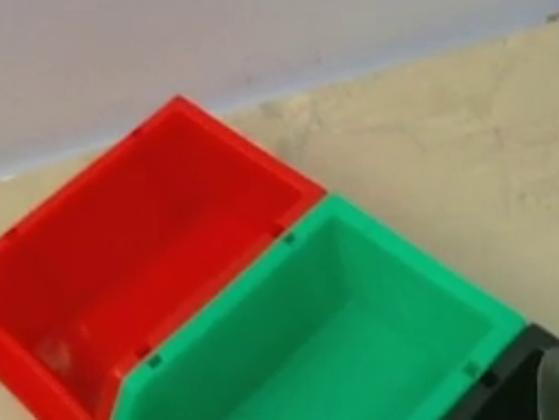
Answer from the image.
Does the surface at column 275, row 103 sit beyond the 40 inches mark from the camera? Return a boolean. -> False
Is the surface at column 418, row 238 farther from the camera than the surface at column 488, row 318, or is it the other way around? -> The surface at column 418, row 238 is more distant.
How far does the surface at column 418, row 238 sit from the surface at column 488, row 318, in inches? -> I'd say 5.4 inches.
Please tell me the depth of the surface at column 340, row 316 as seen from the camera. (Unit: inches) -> It's 20.4 inches away.
